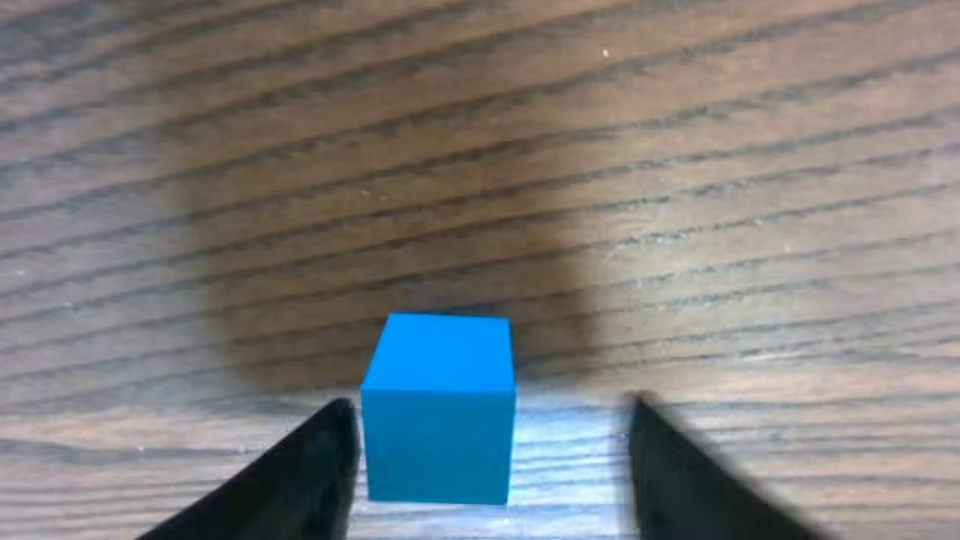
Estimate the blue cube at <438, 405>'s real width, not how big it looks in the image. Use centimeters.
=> 2.6 cm.
